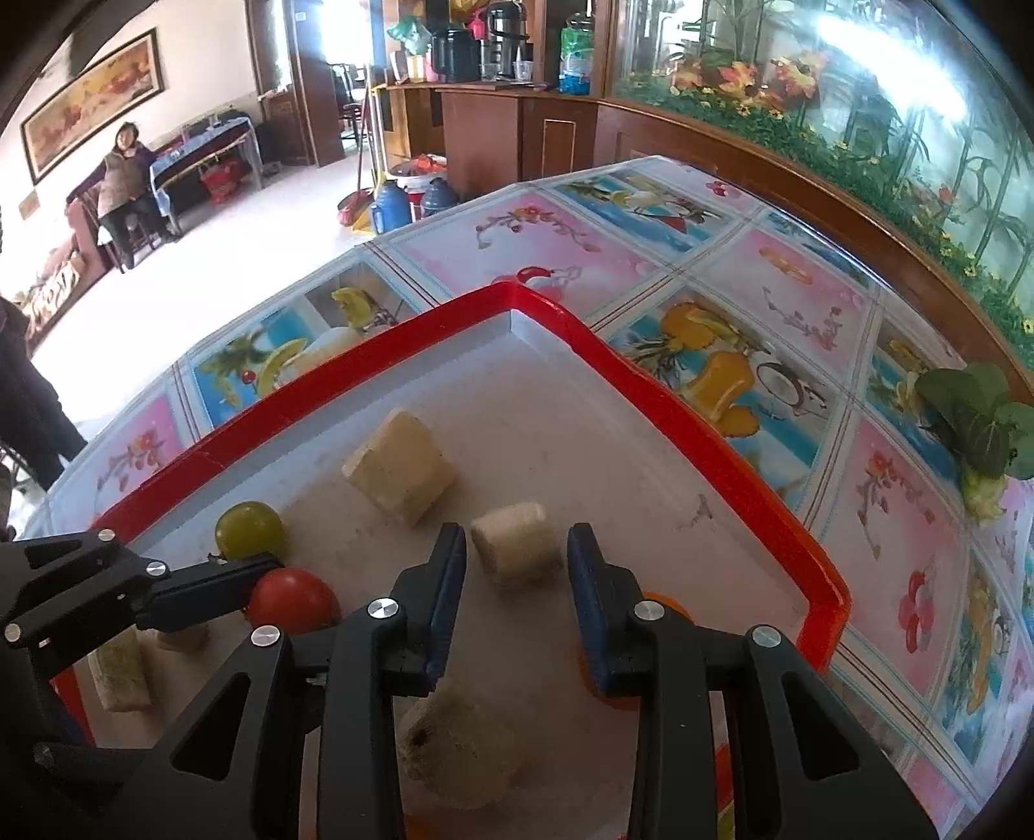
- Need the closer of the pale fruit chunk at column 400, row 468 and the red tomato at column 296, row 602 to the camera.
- That's the red tomato.
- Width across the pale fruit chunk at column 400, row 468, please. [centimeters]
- 3.0 centimeters
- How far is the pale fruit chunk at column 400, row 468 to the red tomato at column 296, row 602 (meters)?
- Around 0.054 meters, point to point.
